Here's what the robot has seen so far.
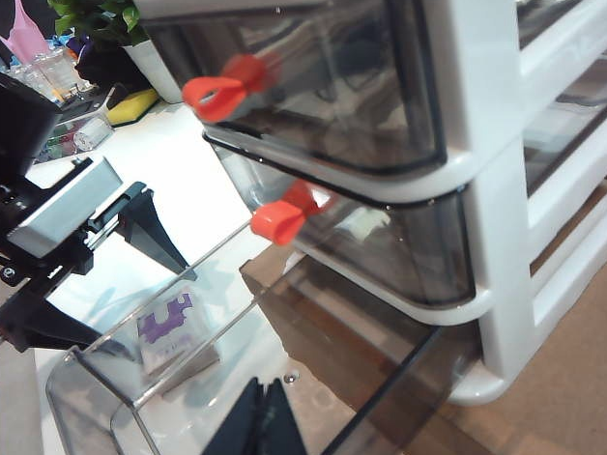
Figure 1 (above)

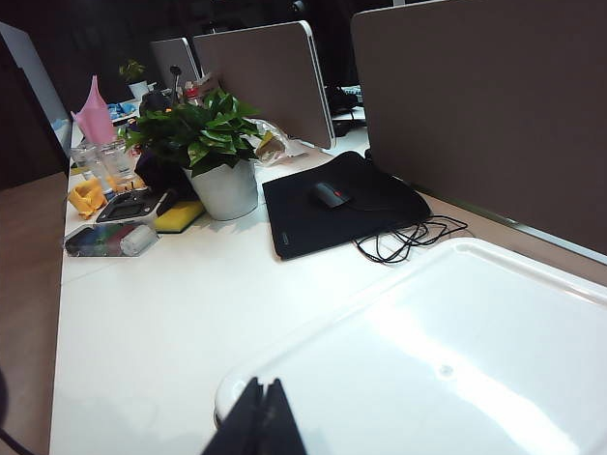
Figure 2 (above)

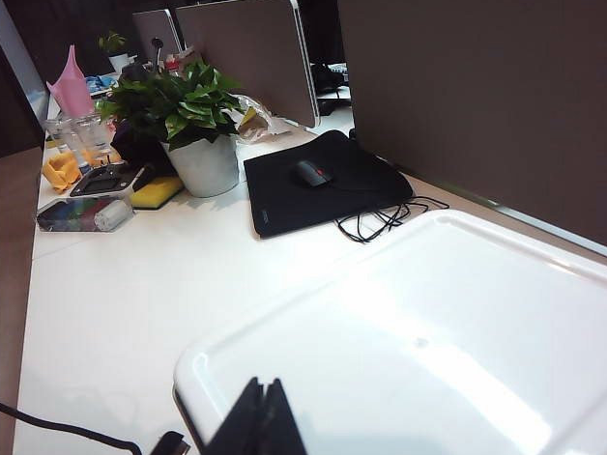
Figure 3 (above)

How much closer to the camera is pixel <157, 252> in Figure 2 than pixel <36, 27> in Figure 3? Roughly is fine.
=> 220 cm.
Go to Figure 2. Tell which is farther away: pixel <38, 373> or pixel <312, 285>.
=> Pixel <38, 373>.
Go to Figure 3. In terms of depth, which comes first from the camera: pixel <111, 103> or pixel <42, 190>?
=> Pixel <111, 103>.
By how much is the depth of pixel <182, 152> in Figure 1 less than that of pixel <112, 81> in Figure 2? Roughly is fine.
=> 269 cm.
